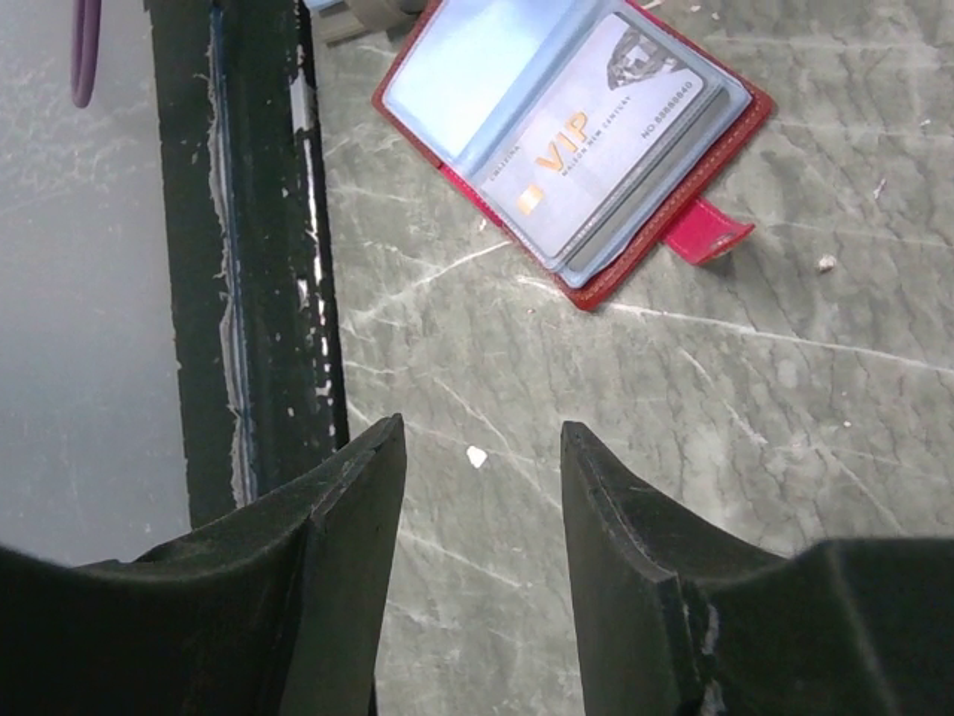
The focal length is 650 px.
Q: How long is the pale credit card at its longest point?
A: 0.088 metres
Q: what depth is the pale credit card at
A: 0.248 metres
